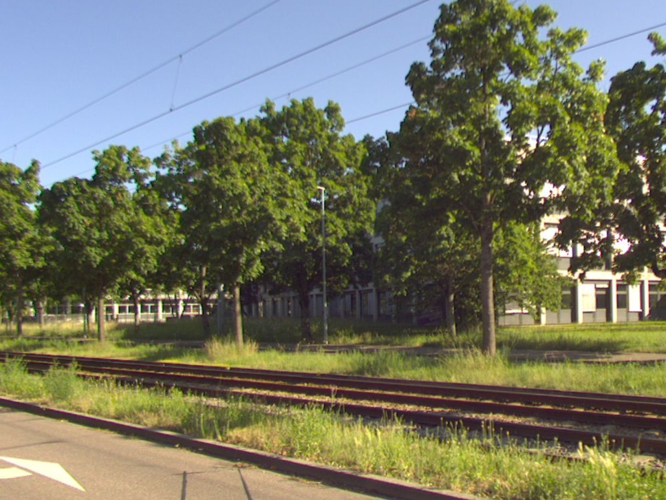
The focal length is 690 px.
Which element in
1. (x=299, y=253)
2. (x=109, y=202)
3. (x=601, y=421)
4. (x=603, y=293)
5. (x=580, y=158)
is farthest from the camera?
(x=603, y=293)

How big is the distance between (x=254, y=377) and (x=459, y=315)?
83.7 feet

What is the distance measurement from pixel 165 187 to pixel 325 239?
16.5 metres

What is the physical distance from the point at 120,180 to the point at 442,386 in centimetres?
2377

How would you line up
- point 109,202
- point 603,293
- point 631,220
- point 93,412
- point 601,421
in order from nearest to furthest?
1. point 601,421
2. point 93,412
3. point 631,220
4. point 109,202
5. point 603,293

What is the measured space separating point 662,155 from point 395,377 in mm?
17893

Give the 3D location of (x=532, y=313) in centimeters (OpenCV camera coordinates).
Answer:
(1127, 340, 3743)

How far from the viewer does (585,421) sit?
988cm

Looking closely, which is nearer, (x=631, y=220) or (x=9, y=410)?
(x=9, y=410)

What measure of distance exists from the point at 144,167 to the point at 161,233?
3.55m

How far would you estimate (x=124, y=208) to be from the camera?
3362 cm

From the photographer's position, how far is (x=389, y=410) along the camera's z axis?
38.6ft

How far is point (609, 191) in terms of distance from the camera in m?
15.8

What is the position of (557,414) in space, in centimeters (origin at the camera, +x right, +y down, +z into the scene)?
(353, 251, 1033)

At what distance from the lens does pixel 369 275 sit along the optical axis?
43.2 metres

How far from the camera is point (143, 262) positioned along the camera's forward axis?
32.8m

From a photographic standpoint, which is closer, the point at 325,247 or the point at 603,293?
the point at 325,247

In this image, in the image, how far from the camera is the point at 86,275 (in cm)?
3218

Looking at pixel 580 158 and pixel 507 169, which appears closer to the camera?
pixel 580 158

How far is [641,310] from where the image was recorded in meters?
51.8

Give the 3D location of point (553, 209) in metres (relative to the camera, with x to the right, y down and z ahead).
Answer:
(5.37, -0.97, 16.29)

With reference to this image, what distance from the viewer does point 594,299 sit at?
49.7 metres

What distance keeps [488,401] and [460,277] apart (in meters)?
25.5
